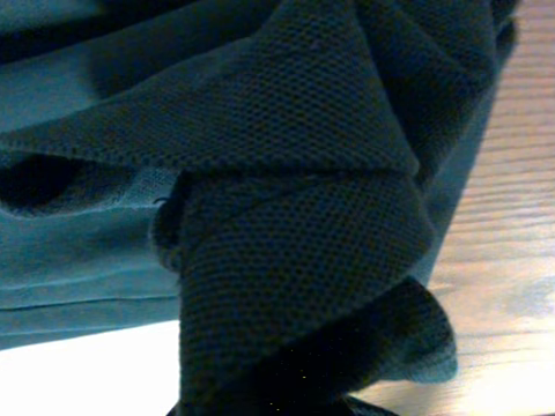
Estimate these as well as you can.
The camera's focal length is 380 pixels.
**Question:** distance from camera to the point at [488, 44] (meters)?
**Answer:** 0.101 meters.

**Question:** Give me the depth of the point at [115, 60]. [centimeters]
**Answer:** About 10.3 centimeters.

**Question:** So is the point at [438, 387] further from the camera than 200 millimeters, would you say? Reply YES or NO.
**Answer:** YES

